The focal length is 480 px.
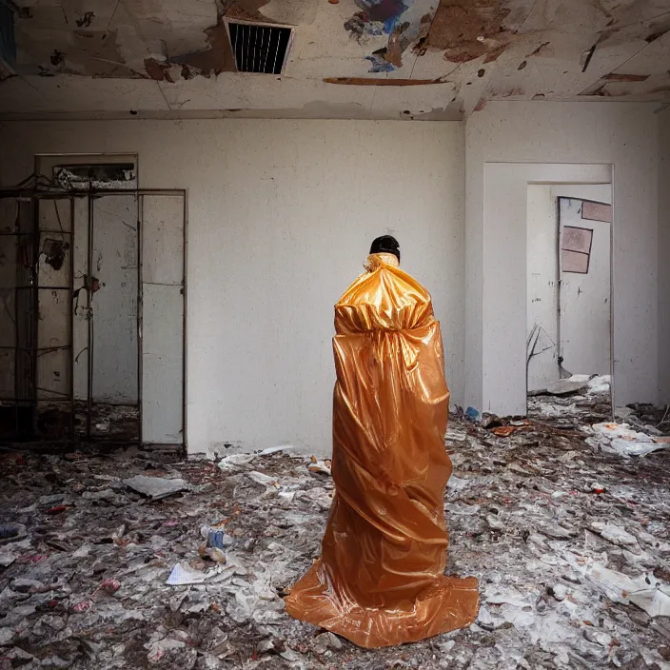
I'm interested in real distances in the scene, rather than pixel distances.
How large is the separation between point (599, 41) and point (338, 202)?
2.35m

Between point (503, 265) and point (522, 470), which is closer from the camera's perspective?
point (522, 470)

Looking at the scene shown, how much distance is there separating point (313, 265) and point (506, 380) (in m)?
2.13

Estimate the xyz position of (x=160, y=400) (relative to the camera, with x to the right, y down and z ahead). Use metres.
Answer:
(-1.65, 0.62, 4.54)

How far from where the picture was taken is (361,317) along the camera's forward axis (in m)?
1.88

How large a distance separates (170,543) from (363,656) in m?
1.44

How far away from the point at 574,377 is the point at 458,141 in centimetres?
313

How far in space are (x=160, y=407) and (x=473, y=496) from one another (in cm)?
292

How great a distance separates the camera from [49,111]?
4.36 m

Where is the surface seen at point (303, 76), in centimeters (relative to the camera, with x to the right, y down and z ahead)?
(-25, -203, 377)

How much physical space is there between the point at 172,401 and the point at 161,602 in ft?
8.39

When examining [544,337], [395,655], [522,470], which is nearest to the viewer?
[395,655]

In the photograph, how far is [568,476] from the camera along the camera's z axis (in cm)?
361

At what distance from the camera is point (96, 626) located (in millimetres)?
2014

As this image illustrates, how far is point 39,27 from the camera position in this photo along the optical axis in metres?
3.14

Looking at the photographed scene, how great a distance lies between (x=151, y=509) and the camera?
331cm

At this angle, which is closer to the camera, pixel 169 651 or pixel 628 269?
pixel 169 651

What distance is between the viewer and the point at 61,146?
4.50 meters

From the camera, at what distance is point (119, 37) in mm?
3266

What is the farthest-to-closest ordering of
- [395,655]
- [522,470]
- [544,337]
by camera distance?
1. [544,337]
2. [522,470]
3. [395,655]

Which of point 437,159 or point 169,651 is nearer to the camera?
point 169,651

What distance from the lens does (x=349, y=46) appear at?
11.0ft

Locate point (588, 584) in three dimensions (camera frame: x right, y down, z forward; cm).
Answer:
(120, 118, 227)
